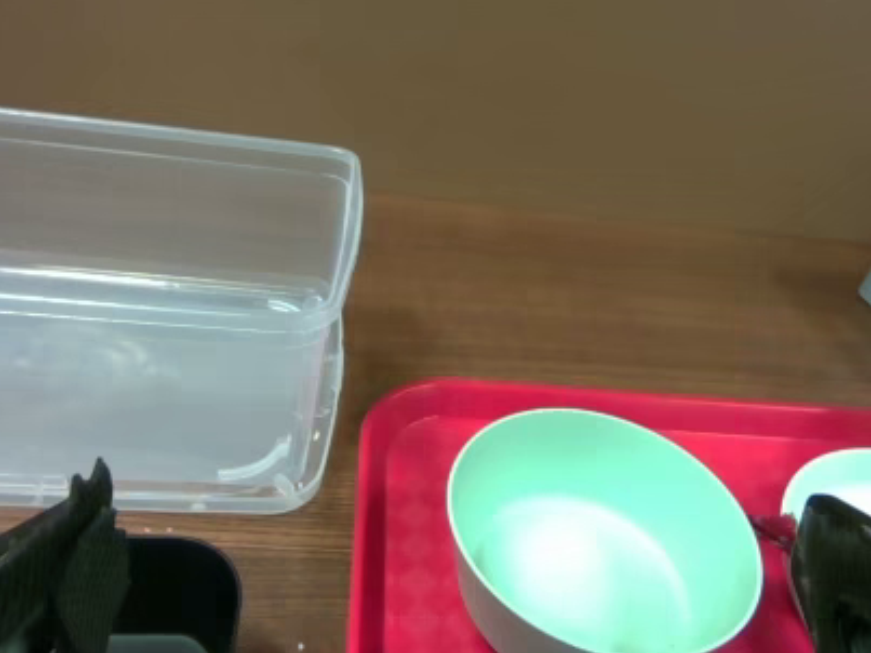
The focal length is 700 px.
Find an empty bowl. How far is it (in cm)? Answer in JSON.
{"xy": [606, 537], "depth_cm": 31.5}
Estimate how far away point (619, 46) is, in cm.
57.3
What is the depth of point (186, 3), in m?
0.531
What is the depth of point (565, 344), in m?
0.453
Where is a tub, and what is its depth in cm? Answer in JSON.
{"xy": [50, 303], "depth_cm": 24.3}
